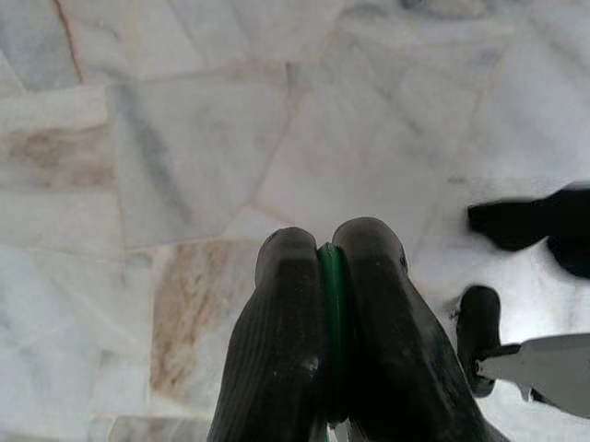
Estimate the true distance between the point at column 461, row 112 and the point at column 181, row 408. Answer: The direct distance between the point at column 461, row 112 and the point at column 181, row 408 works out to 0.740 metres.
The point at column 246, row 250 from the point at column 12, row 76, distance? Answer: The point at column 246, row 250 and the point at column 12, row 76 sit about 0.562 metres from each other.
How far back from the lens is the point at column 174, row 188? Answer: Looking through the camera, the point at column 174, row 188 is about 0.683 metres away.
